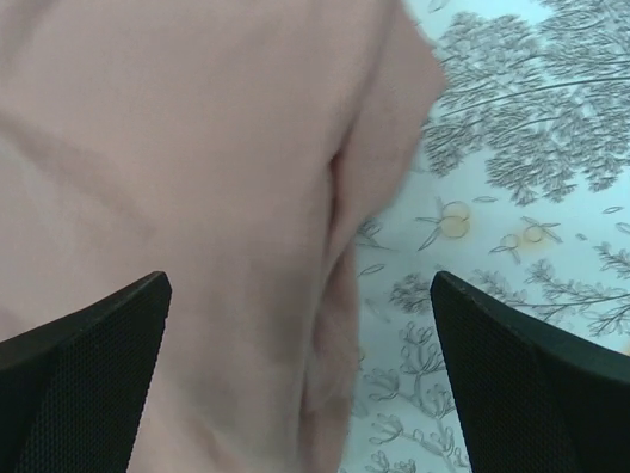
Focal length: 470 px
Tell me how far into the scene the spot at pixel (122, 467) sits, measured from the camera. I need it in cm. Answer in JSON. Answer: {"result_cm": 11.3}
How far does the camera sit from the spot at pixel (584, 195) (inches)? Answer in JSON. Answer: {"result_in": 6.8}
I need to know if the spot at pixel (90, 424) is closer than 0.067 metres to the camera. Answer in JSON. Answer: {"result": false}
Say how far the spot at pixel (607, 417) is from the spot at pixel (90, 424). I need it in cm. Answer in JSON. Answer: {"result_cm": 9.2}
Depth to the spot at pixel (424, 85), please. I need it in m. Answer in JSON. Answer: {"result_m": 0.173}
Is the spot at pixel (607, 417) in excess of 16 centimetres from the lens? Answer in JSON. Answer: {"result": false}
